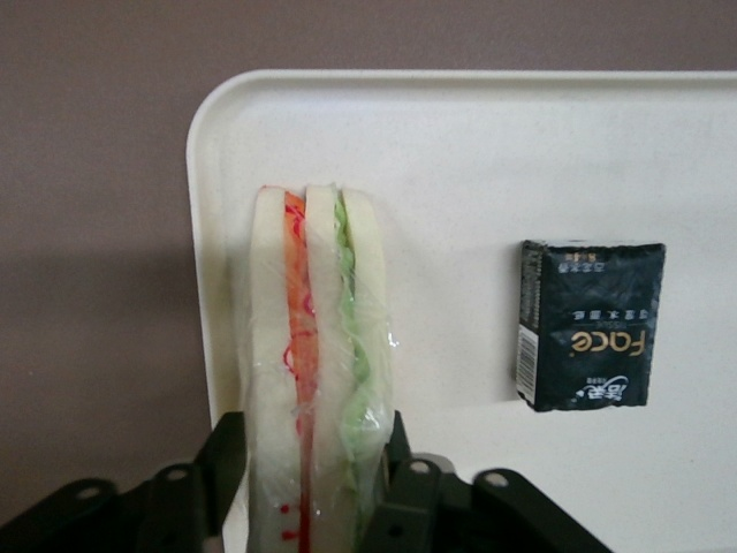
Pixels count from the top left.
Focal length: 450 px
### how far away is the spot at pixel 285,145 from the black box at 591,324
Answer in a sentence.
The direct distance between the black box at 591,324 and the spot at pixel 285,145 works out to 6 inches.

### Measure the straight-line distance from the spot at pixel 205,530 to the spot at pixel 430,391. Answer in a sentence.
Going straight from the spot at pixel 205,530 to the spot at pixel 430,391 covers 6 inches.

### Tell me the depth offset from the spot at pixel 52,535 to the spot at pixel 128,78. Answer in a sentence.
Behind the spot at pixel 52,535, at a greater camera distance, sits the spot at pixel 128,78, by 4 inches.

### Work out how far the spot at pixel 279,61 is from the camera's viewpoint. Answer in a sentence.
From where the picture was taken, the spot at pixel 279,61 is about 7 inches away.

